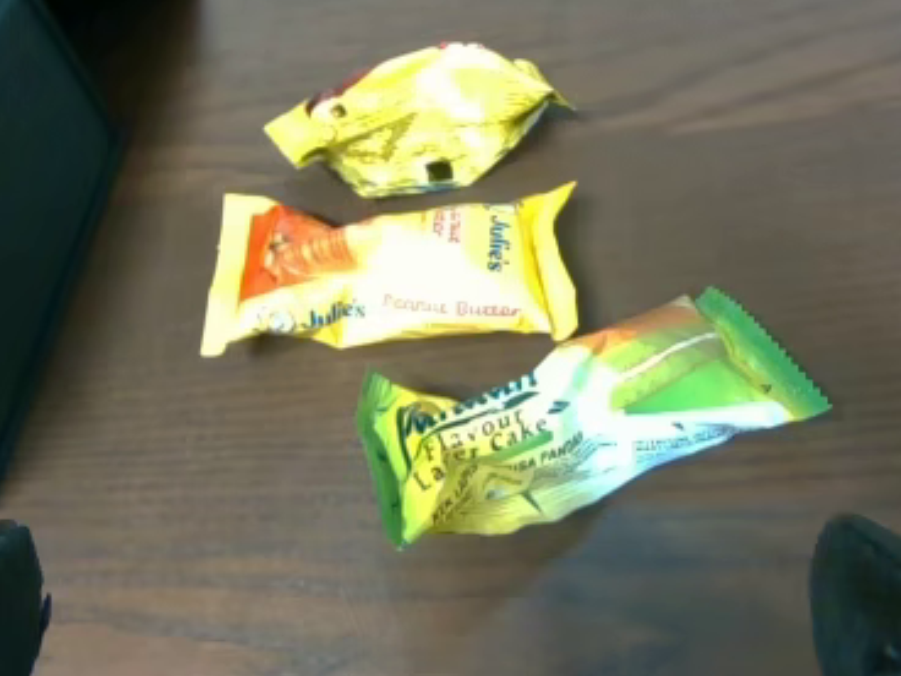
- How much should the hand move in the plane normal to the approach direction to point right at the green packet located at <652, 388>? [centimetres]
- To line the gripper up with the green packet located at <652, 388> in its own frame, it should move 6.2 cm right and 3.9 cm down.
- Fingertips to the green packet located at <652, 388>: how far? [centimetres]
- The gap is 13.1 cm.
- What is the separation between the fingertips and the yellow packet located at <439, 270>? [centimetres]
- 16.3 cm from the fingertips.
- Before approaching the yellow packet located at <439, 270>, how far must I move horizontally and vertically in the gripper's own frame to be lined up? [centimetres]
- The gripper should go 0.7 cm right and 2.8 cm down.
